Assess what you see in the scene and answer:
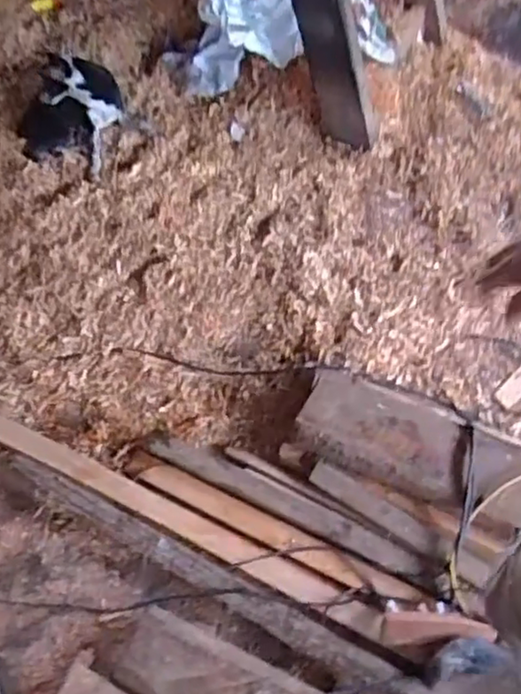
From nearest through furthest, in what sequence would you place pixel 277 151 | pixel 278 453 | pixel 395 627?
pixel 395 627
pixel 278 453
pixel 277 151

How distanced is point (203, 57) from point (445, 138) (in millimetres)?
877

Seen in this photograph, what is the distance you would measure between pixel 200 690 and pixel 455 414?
33.62 inches

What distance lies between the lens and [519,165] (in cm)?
197.5

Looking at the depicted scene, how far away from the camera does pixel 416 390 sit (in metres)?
1.610

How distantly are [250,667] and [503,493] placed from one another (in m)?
0.657

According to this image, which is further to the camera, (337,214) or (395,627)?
(337,214)

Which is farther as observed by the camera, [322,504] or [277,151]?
[277,151]

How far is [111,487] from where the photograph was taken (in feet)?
4.999

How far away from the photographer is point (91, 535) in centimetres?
150.1

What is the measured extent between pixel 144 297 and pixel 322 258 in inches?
20.89

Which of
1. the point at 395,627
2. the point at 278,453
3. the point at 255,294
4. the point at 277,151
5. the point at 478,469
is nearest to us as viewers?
the point at 395,627

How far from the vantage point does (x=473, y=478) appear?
136.4cm

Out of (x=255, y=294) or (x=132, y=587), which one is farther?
(x=255, y=294)

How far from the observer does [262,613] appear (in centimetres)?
131.3

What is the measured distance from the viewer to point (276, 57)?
212.1 centimetres

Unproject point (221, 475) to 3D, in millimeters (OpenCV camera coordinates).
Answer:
(-97, 320, 1548)

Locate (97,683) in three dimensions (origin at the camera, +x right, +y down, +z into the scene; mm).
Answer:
(-330, 684, 1242)

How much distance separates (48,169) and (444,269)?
1.310 m

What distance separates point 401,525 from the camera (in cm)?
139.2

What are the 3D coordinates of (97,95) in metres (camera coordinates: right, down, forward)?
(-0.543, -0.839, 2.239)

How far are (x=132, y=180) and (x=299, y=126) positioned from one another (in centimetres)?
56.5

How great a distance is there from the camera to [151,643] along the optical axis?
1.291 m
